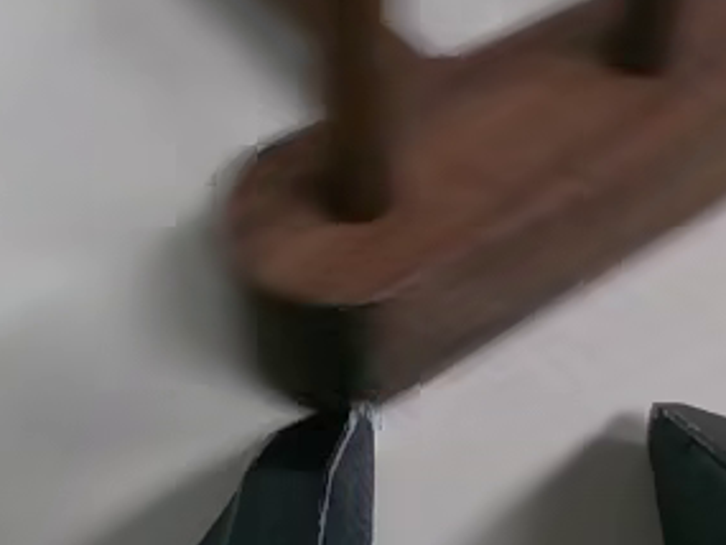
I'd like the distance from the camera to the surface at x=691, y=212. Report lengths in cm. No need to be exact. 12
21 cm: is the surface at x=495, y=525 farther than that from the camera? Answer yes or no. no
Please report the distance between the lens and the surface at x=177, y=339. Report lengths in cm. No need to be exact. 11
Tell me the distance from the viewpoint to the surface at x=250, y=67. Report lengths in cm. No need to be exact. 15
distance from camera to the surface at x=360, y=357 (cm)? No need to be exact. 10
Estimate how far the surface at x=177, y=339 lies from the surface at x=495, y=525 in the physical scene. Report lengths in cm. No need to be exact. 4
